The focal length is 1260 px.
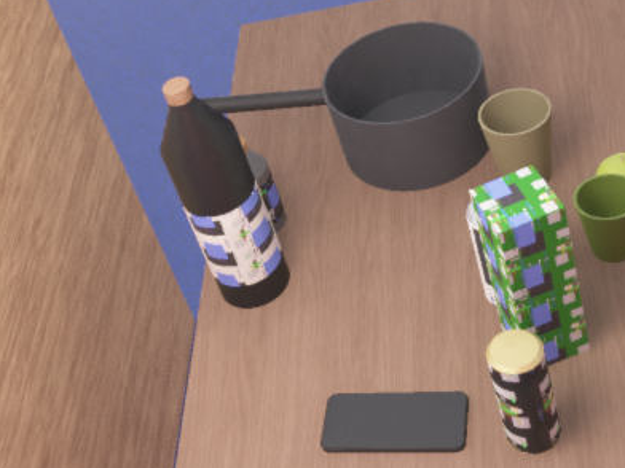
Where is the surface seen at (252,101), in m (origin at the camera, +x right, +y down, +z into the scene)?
(-0.075, -0.168, 1.583)

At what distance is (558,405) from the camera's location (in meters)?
1.313

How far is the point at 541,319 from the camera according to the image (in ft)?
4.264

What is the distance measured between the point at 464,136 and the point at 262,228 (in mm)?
285

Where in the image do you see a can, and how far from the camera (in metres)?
(523, 390), 1.206 metres

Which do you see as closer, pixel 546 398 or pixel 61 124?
pixel 546 398

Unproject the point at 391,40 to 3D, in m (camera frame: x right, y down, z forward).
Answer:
(0.103, -0.254, 1.657)

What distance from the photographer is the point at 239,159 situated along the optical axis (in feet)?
4.541

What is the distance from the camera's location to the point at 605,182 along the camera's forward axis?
4.654 feet

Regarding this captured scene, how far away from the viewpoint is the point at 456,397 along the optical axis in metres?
1.339

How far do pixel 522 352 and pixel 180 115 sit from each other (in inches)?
16.92

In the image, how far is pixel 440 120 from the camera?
1512 mm

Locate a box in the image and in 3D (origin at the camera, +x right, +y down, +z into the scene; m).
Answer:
(531,261), at (0.209, 0.026, 1.243)

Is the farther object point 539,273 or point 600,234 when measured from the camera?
point 600,234

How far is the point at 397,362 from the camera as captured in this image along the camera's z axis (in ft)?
4.596

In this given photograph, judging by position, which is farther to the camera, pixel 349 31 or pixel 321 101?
pixel 349 31

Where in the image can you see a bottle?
(222, 199)

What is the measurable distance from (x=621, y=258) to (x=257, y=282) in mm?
405

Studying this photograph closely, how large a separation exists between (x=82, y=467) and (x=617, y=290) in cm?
84.4

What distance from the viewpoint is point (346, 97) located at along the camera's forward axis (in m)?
1.665

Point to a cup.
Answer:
(514, 120)
